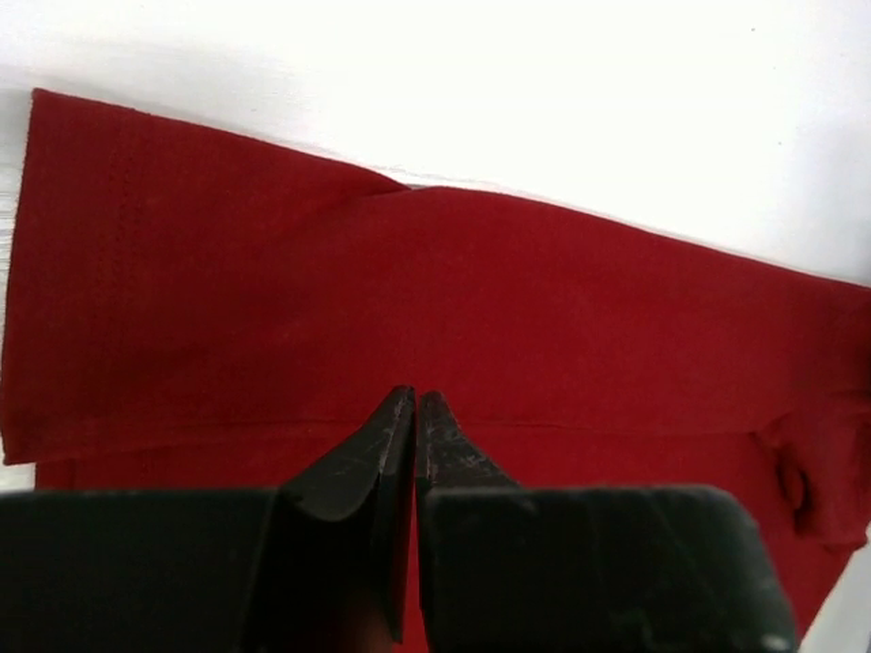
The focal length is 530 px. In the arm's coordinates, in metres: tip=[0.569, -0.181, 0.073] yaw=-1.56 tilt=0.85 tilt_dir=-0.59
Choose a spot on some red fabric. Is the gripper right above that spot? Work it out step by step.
Red fabric: pixel (225, 293)
Going straight down, the gripper lands at: (355, 358)
Offset right in the picture ≈ -0.041 m
Offset up in the picture ≈ 0.026 m
Picture right, in the arm's axes = (cos(yaw), sin(yaw)) = (cos(-1.56), sin(-1.56)) = (0.011, -1.000)
Picture up, in the arm's axes = (-sin(yaw), cos(yaw)) = (1.000, 0.011)
Move = offset right * picture right + offset up * picture up = -0.041 * (0.011, -1.000) + 0.026 * (1.000, 0.011) = (0.026, 0.041) m
Target = tip + move = (0.569, -0.181) + (0.026, 0.041) = (0.595, -0.140) m
Distance to move = sqrt(0.026^2 + 0.041^2) = 0.049 m
Lined up (within 0.02 m)? 0.049 >= 0.02, so no
